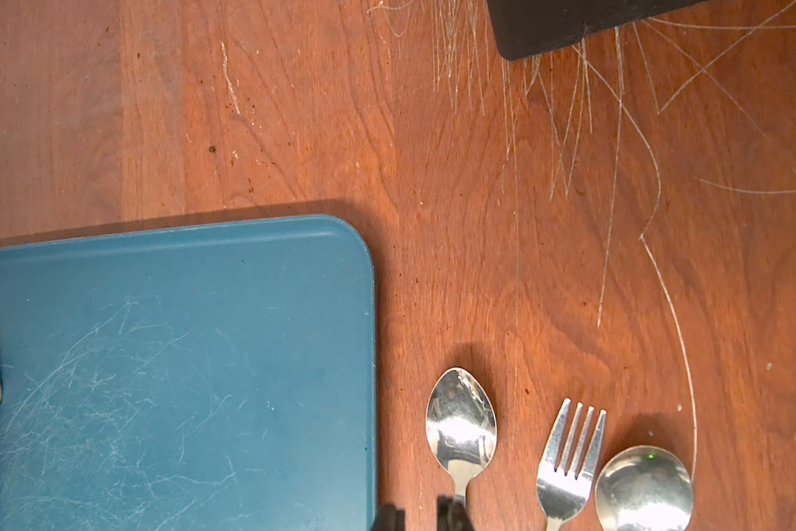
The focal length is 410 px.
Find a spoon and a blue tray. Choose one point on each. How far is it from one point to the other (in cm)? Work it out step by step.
Spoon: at (462, 419), depth ≈ 19.4 cm
Blue tray: at (178, 349), depth ≈ 25.9 cm
Difference across the image ≈ 17.6 cm
Depth difference = 25.9 − 19.4 = 6.5 cm
Total distance = √(difference across the image² + depth difference²) = √(17.6² + 6.5²) = 18.8 cm
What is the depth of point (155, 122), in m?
0.28
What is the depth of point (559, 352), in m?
0.20
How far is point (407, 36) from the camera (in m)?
0.23
